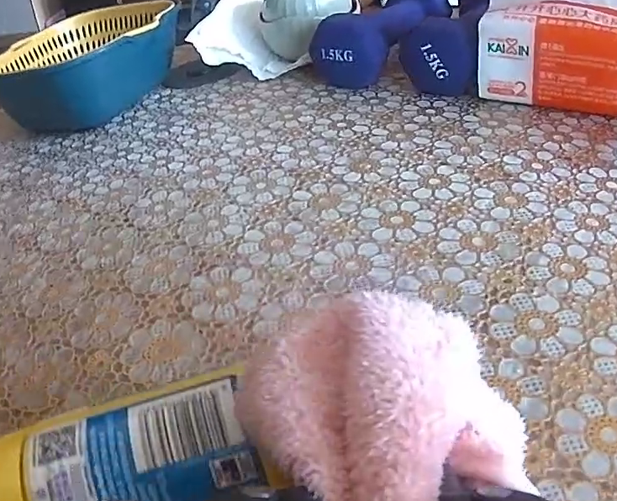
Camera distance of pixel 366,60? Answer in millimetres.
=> 475 millimetres.
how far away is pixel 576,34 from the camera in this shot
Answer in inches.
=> 15.2 inches.
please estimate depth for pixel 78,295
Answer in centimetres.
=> 33.1 centimetres.
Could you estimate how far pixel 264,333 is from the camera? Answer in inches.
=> 11.2 inches.
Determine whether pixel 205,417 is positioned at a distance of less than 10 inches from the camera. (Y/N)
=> Y.
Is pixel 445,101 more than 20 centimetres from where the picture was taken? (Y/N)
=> Y.
